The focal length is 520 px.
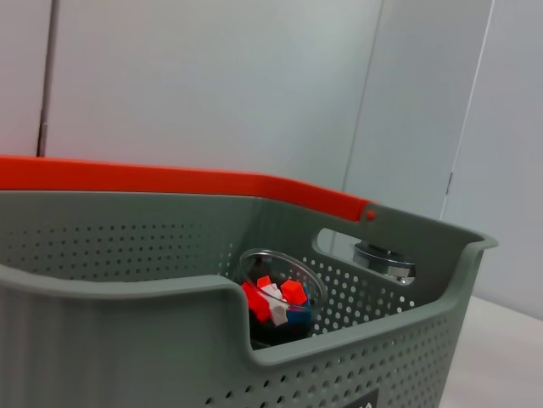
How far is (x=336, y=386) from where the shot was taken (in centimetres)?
26.1

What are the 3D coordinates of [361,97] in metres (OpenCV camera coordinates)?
(0.124, -0.142, 0.670)

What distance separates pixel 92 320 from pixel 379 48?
1.953 feet

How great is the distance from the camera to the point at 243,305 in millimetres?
190

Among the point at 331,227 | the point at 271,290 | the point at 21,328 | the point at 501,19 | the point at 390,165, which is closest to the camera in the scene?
the point at 21,328

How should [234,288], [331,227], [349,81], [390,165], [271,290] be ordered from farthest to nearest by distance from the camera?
[390,165], [349,81], [331,227], [271,290], [234,288]

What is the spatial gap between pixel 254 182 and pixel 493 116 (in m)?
0.59

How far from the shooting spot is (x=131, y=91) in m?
0.43

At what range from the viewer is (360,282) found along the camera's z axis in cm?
48.4

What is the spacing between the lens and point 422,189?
2.925 feet

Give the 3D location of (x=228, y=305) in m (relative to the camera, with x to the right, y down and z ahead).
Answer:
(-0.014, 0.036, 0.191)

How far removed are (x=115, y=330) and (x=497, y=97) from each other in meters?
0.91

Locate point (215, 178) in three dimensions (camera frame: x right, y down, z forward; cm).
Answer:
(-4.8, -2.8, 49.6)

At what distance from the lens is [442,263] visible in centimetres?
42.0

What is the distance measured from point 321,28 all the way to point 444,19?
0.966 feet

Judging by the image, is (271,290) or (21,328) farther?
(271,290)

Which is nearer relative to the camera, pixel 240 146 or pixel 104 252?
pixel 104 252

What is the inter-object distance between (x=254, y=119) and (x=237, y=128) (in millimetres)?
24

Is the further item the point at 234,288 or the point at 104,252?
the point at 104,252

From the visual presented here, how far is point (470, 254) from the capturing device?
33.7 centimetres

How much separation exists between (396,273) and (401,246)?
0.18 m

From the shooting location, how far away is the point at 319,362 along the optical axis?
246 millimetres

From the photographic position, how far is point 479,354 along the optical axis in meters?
0.67
